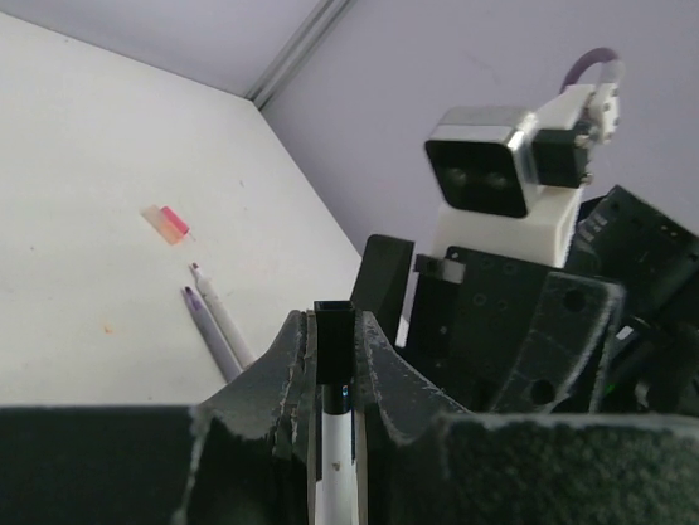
Check whether the distance from the camera to the spot at pixel (x=460, y=200) is below 10 centimetres. Answer in JSON. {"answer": false}
Tell me by how much the spot at pixel (x=159, y=354) is farther from the camera than the spot at pixel (x=362, y=335). Report lengths in cm. Answer in JSON. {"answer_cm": 23.1}
Estimate depth: the spot at pixel (x=557, y=443). Report lengths in cm. Answer in JSON. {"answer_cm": 3.2}
Which is closer to where the photo was taken from, the spot at pixel (x=127, y=317) or the spot at pixel (x=44, y=91)? Answer in JSON. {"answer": "spot at pixel (x=127, y=317)"}
What's the range from the camera to the spot at pixel (x=204, y=389) in cm? Answer in JSON. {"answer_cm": 36.1}
Checking: how far is the spot at pixel (x=159, y=354) from the spot at pixel (x=557, y=443) in cm? Answer in JSON. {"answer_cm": 35.7}
